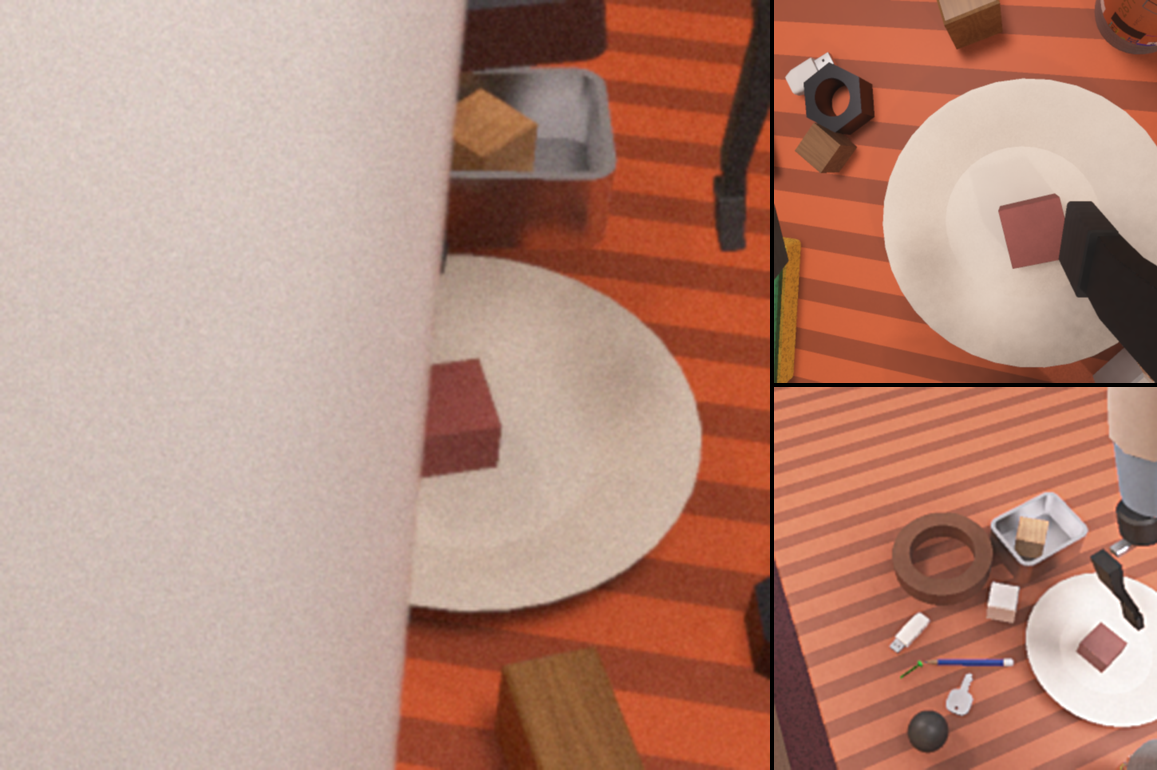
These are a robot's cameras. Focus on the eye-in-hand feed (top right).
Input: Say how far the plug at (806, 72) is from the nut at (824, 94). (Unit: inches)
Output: 0.8 inches
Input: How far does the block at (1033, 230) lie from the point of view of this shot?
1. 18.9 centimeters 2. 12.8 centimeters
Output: 1
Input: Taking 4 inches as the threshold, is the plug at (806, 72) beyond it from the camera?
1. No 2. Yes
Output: 2
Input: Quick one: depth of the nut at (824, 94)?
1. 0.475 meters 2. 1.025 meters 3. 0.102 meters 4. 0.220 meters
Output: 4
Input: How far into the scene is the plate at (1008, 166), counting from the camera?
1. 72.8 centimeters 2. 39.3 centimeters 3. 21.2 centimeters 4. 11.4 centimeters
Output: 3
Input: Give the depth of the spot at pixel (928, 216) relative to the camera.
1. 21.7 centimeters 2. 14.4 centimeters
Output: 1
